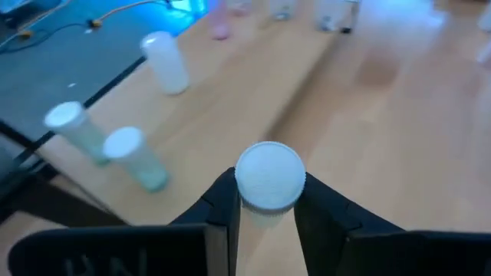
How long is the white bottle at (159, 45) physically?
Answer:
About 2.6 in.
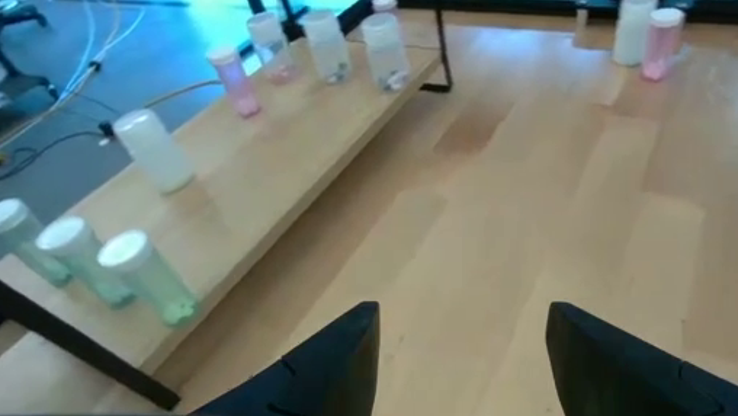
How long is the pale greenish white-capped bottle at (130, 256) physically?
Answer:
About 2.7 in.
